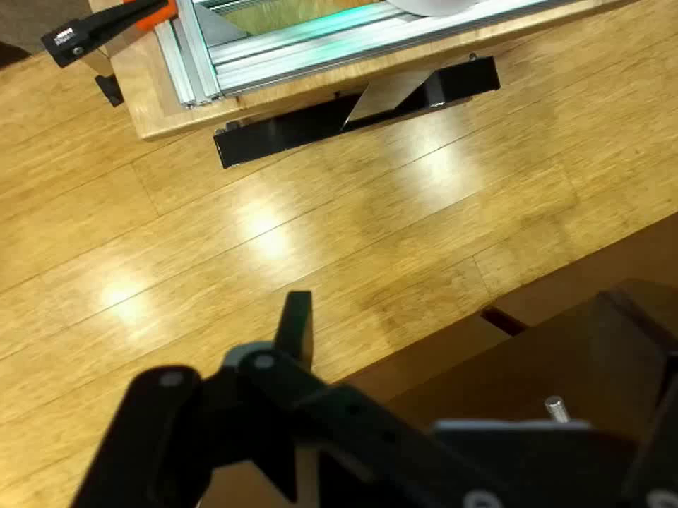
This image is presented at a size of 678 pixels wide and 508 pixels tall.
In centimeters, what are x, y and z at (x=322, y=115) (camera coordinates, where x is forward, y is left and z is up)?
(107.3, 3.4, 28.7)

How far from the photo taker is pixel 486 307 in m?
1.25

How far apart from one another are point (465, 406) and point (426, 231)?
834mm

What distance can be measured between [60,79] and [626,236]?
135.5cm

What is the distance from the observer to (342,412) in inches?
3.62

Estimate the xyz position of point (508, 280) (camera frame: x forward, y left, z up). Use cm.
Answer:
(126.3, -41.8, -6.5)

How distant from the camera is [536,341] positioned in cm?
48.0

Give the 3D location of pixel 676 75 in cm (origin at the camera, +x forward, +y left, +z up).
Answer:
(125.0, -82.8, 43.7)

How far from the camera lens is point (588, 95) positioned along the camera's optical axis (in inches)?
48.74

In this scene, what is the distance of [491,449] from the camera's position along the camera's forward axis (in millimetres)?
92

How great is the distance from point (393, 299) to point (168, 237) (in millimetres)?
538

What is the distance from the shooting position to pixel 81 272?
3.829ft

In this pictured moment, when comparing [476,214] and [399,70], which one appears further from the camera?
[476,214]

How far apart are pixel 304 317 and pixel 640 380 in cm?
8.8

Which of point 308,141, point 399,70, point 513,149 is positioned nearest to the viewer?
point 399,70

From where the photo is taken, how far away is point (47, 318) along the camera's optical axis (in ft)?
3.85

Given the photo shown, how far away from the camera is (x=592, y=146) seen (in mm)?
1251

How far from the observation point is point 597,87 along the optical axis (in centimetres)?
123.8

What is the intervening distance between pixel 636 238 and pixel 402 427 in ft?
4.33

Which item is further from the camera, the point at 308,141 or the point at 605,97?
the point at 605,97

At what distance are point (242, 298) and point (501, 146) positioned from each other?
0.71 meters

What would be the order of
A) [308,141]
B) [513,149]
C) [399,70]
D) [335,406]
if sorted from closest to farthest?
[335,406] < [399,70] < [308,141] < [513,149]

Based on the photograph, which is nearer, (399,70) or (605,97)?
(399,70)
